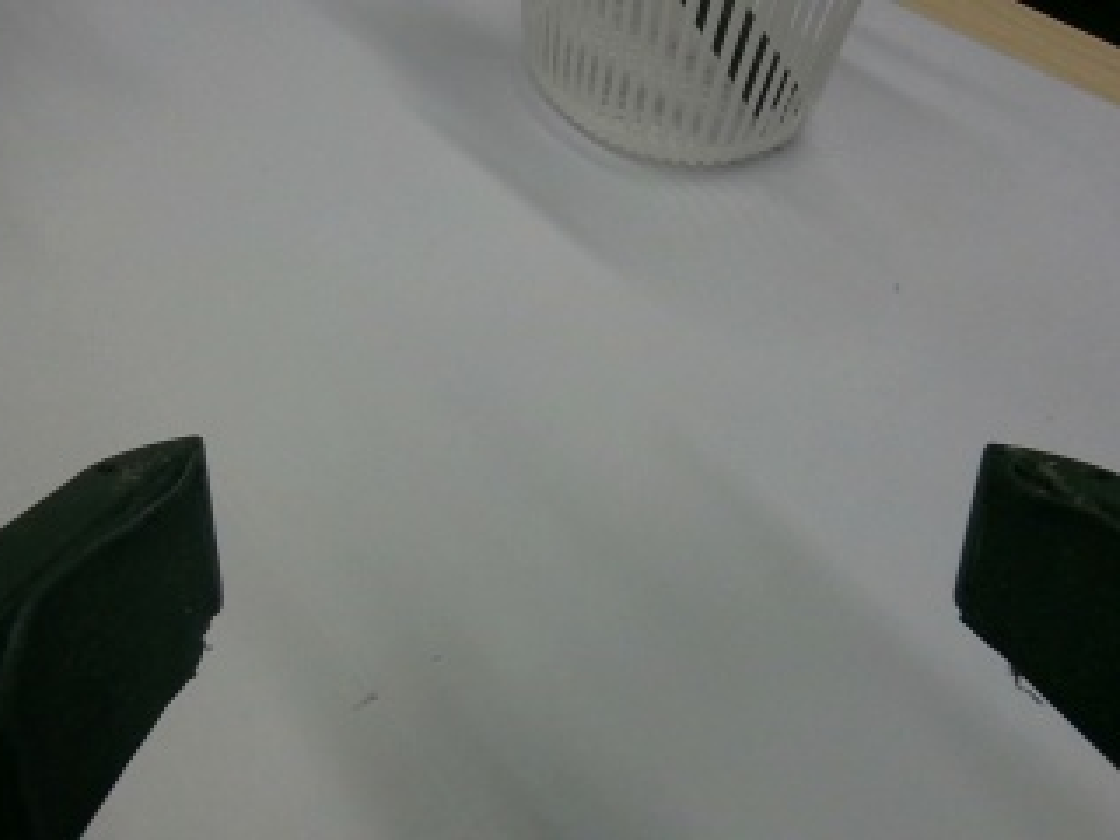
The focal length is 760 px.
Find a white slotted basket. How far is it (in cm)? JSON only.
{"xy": [684, 78], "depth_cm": 26.2}
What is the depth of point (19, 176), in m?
0.28
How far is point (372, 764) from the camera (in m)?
0.18
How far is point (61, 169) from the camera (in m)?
0.29
